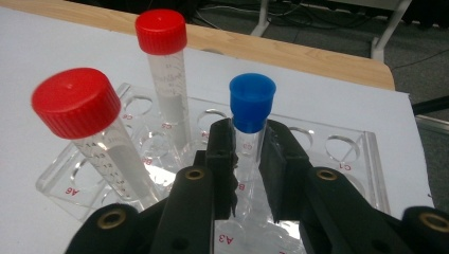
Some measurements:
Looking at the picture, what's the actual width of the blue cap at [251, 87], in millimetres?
12mm
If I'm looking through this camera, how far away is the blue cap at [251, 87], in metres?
0.068m
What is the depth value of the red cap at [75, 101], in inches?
2.4in
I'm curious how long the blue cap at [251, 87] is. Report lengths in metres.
0.019m
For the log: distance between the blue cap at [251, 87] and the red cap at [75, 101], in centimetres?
4.9cm
